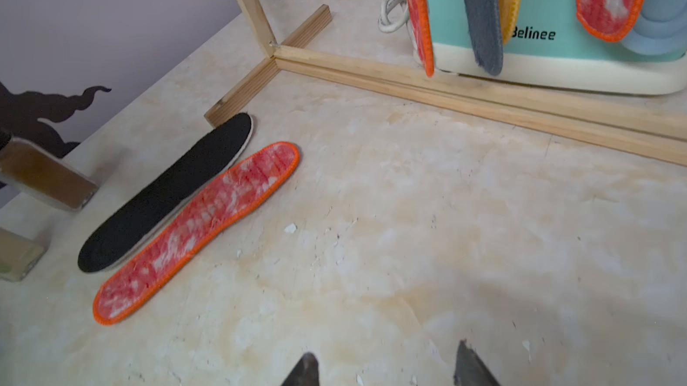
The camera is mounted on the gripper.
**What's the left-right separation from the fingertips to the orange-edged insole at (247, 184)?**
0.158 meters to the left, roughly.

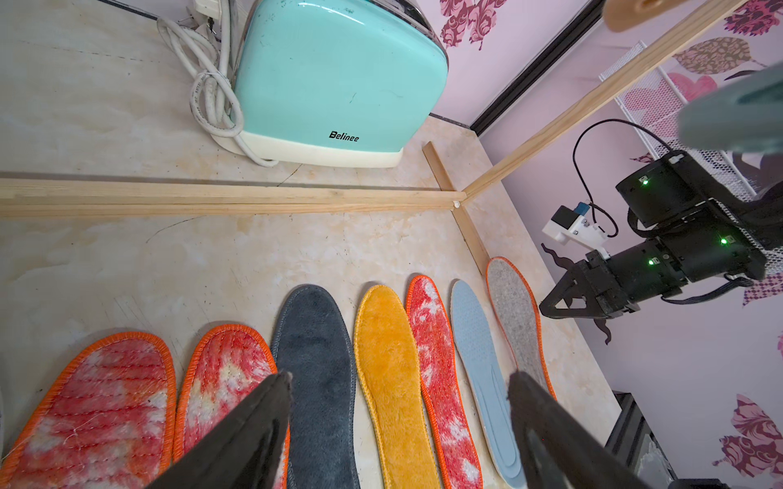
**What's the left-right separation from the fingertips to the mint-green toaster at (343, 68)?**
0.050 meters to the left, roughly.

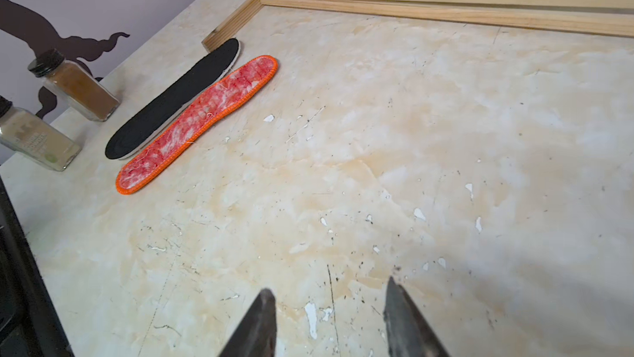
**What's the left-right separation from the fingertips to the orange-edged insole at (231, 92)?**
0.134 meters to the left, roughly.

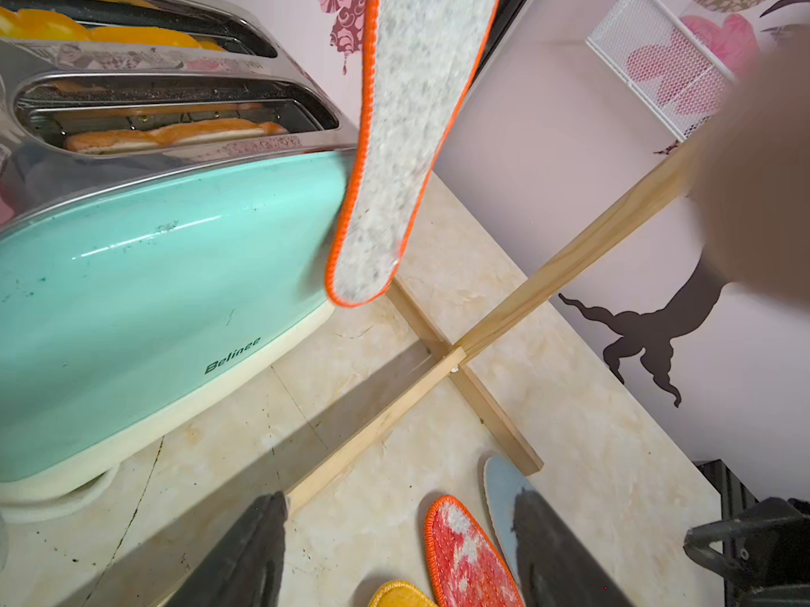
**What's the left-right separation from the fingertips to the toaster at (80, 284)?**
0.103 meters to the left, roughly.

